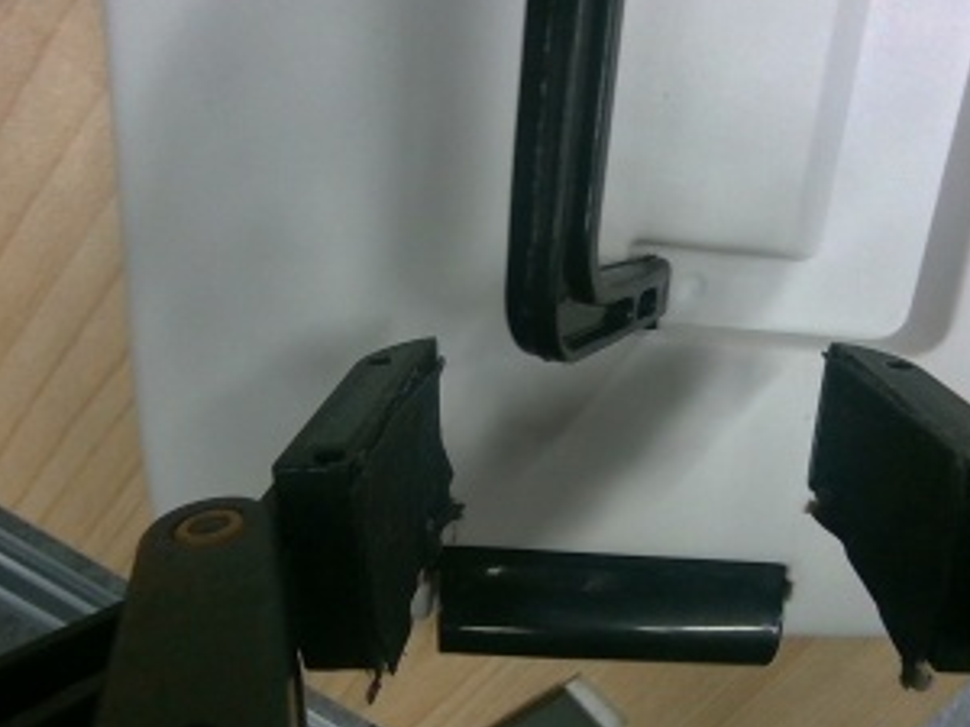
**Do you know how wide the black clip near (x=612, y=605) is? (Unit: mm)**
A gripper closing on the black clip near (x=612, y=605) needs an opening of about 20 millimeters.

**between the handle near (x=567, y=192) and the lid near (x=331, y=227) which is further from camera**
Between the lid near (x=331, y=227) and the handle near (x=567, y=192), the one that lies farther from the camera is the lid.

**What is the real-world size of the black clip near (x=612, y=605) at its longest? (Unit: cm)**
The estimate for the length of the black clip near (x=612, y=605) is 6.8 centimeters.

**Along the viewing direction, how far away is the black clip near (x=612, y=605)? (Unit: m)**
From where the picture was taken, the black clip near (x=612, y=605) is about 0.136 meters away.

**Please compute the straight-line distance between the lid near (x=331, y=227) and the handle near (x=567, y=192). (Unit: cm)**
The 3D distance between the lid near (x=331, y=227) and the handle near (x=567, y=192) comes to 5.5 centimeters.

